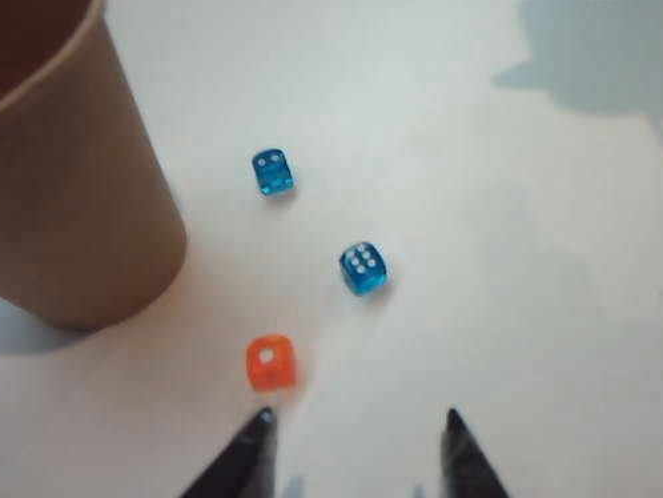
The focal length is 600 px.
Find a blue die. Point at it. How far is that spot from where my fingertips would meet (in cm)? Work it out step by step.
Where the fingertips would meet: pixel (356, 432), depth: about 9.5 cm
Blue die: pixel (361, 262), depth: about 18.6 cm
Ahead = object depth - fingertip depth = 18.6 - 9.5 = 9.1 cm
Right of the fingertips: about -0.8 cm
Down from the fingertips: about -1.6 cm
Total distance = sqrt(ahead^2 + right^2 + down^2) = sqrt(9.1^2 + (-0.8)^2 + (-1.6)^2) = 9.3 cm
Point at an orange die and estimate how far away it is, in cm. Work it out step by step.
Location: (269, 361)
Opposite edges: (266, 335), (275, 389)
Span in the image = sqrt((275 - 266)^2 + (389 - 335)^2) = 55 px
True span: about 1.5 cm
Distance from the camera = focal length * true span / span in the image = 600 * 1.5 / 55 = 16.4 cm
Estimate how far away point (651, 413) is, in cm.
16.7
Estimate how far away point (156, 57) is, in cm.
26.7
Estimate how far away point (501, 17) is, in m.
0.275
